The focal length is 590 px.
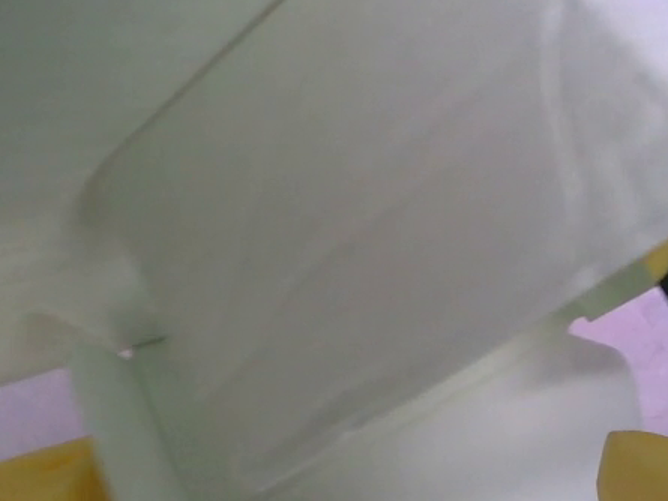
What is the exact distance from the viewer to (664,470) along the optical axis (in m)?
0.074

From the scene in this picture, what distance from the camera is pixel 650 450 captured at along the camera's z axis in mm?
79

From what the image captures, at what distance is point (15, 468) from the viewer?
0.080 metres

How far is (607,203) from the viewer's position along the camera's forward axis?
0.059m

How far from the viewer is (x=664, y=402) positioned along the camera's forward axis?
13.14 inches

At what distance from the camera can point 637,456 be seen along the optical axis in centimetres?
8.0

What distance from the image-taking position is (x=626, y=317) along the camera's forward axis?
34.7 centimetres

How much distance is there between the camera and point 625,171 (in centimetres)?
5.8

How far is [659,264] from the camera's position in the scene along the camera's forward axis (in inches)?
6.04
